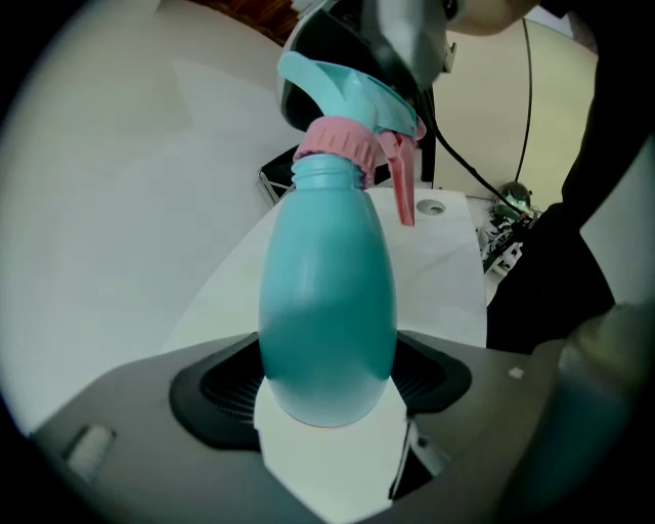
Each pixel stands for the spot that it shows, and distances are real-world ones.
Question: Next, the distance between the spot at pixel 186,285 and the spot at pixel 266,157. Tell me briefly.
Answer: Around 47.5 in, point to point.

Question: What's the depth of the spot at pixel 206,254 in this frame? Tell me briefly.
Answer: Its depth is about 36.1 in.

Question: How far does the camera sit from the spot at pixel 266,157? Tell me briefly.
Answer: Its depth is about 46.1 in.

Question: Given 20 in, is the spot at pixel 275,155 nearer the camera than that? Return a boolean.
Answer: false

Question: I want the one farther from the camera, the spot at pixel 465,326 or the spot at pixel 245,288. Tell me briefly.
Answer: The spot at pixel 245,288 lies farther out.

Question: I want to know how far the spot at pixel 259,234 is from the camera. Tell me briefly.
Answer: Its depth is about 18.0 in.

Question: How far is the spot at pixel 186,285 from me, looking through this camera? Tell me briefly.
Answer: 32.3 in, roughly.

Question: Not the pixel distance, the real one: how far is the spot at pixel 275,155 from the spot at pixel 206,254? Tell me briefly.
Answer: 41.7 in or so.

